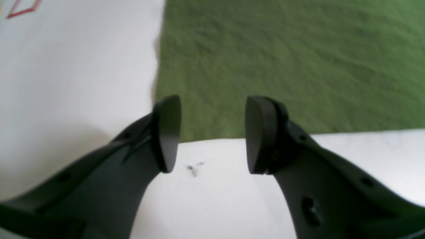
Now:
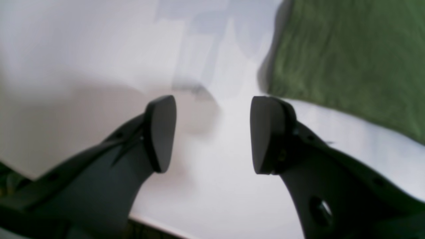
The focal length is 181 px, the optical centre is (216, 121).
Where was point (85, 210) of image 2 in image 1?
on the gripper
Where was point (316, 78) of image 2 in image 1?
[182, 122]
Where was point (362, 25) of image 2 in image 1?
[207, 74]
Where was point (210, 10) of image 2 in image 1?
[100, 105]
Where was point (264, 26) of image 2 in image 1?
[139, 101]
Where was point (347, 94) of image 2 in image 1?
[207, 124]
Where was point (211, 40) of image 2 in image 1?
[104, 124]
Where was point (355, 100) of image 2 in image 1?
[213, 125]
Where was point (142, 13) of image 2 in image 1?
[56, 124]
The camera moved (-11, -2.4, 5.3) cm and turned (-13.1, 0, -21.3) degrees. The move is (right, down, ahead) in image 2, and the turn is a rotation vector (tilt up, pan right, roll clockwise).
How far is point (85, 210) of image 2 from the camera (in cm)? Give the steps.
Same point in image 1: it moves with the camera, so can't triangulate
Depth: about 5.8 cm
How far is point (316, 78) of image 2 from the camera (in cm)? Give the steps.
Same point in image 1: (182, 122)
Lens distortion: small
With the camera's turn undone = (182, 122) rotated by (13.1, 0, 21.3) degrees = (191, 68)
Shift in x = 191 - 316 = -125 px
Pixels from centre = 191 - 216 = -25 px
Depth = (focal length * move right - pixels from centre * move ahead) / shift = (181 * (-11) - (-25) * 5.3) / (-125) = (-1991 - (-132.5)) / (-125) = -1858.5 / (-125) = 14.9 cm
